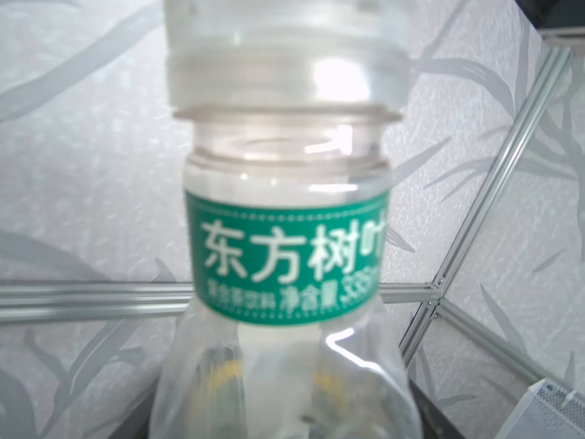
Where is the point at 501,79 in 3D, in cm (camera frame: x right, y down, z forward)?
(41.3, -25.8, 58.3)

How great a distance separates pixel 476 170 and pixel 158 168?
26.10 inches

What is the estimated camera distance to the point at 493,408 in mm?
655

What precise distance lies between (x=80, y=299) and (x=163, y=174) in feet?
0.54

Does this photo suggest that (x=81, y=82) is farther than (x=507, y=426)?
No

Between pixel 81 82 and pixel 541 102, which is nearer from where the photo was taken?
pixel 81 82

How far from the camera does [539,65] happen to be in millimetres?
624

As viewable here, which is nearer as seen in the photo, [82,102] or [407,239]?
[82,102]

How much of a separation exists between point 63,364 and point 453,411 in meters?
0.83

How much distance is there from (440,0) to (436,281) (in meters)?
0.58

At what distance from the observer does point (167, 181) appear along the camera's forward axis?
0.35 metres

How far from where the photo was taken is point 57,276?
1.084 feet

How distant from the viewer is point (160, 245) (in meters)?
0.38

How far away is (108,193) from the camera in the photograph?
1.064 ft

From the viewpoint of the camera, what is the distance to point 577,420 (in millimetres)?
535

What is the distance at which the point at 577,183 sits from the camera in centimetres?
58.6

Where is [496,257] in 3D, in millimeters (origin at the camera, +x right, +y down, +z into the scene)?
(476, 85, 683)

